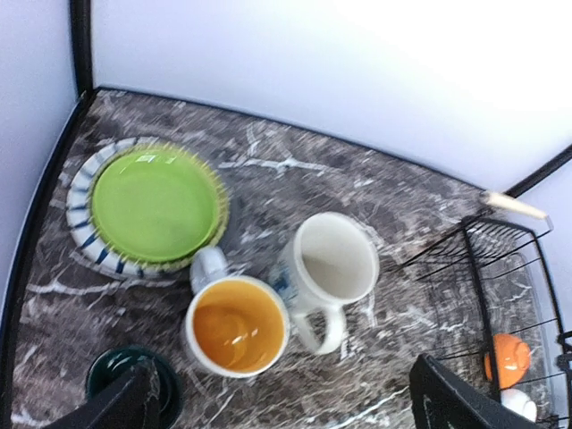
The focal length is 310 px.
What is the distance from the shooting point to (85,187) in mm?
319

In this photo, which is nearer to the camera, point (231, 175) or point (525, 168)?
point (231, 175)

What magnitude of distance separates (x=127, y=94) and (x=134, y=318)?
1.226 feet

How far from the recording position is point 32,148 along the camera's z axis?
326 mm

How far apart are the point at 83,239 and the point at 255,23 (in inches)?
15.04

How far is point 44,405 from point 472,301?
729mm

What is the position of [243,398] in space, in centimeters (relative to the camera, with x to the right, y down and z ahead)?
(-4.1, 21.4, 31.6)

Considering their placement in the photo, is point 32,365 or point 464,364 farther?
point 464,364

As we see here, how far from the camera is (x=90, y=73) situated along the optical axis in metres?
0.432

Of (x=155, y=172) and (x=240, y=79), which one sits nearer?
(x=155, y=172)

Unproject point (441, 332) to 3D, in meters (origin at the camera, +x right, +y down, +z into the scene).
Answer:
(0.290, 0.208, 0.464)

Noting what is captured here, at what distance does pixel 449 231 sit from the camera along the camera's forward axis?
599 millimetres

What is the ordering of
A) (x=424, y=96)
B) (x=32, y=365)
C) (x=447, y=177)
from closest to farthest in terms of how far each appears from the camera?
(x=32, y=365)
(x=424, y=96)
(x=447, y=177)

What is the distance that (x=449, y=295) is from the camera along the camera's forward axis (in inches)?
20.19

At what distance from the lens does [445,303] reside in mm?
499

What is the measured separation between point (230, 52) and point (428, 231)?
1.637 feet

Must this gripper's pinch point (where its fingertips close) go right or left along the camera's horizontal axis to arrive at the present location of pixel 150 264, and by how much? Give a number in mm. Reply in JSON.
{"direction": "left", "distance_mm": 141}

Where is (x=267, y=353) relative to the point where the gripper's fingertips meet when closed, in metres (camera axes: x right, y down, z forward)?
(-0.012, 0.071, 0.168)

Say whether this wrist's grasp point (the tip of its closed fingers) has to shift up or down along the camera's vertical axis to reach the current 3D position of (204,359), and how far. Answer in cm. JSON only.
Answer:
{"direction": "down", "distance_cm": 6.0}

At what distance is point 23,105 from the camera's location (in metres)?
0.277

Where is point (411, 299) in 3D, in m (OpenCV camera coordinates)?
(0.225, 0.142, 0.474)

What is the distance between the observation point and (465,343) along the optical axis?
473 mm

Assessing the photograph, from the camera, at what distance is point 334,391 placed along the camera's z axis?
0.356 metres

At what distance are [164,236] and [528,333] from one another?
2.803 feet

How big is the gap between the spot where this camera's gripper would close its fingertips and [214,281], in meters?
0.173

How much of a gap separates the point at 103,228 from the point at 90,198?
4.2 cm

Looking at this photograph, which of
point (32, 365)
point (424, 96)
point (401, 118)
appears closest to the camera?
point (32, 365)
